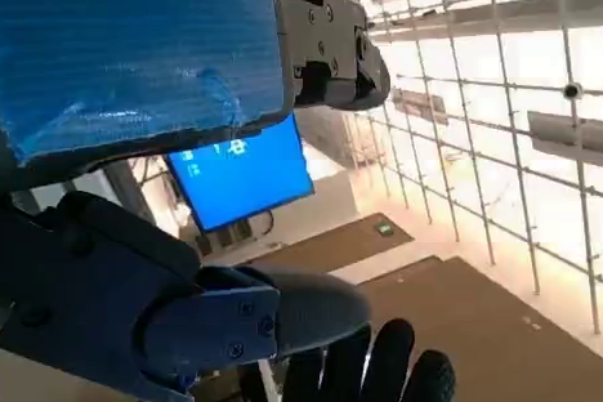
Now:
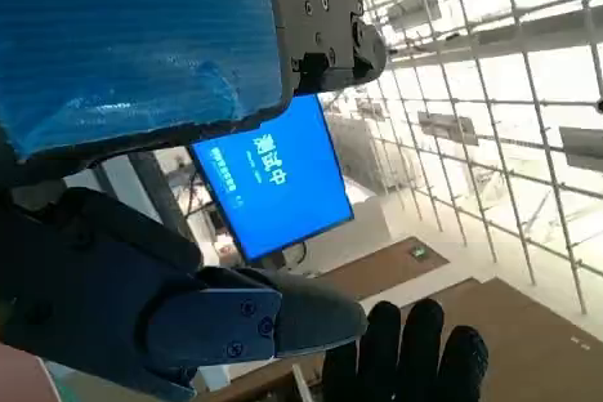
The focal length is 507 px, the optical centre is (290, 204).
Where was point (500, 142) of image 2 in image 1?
[469, 123]
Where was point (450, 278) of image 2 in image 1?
[413, 255]
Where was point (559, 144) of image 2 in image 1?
[526, 128]
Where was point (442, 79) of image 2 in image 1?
[417, 56]
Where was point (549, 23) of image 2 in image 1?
[524, 6]
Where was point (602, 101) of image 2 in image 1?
[569, 87]
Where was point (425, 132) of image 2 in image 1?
[398, 108]
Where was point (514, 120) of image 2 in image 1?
[484, 101]
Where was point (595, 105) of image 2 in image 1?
[563, 90]
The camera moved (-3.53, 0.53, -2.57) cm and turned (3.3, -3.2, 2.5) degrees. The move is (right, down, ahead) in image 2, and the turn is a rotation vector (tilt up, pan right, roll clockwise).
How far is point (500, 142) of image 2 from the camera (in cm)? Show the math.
Match in image 1: (469, 123)
Lens distortion: small
With the camera's turn undone = (469, 123) rotated by (-3.3, 3.2, -2.5) degrees = (497, 143)
Shift in x = 497 - 500 = -3 px, too small to triangulate
Depth ≈ 376.6 cm
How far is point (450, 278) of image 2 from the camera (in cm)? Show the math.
Match in image 1: (413, 255)
Lens distortion: small
With the camera's turn undone = (413, 255) rotated by (-3.3, 3.2, -2.5) degrees = (447, 280)
Shift in x = 447 - 450 = -3 px, too small to triangulate
Depth ≈ 409.2 cm
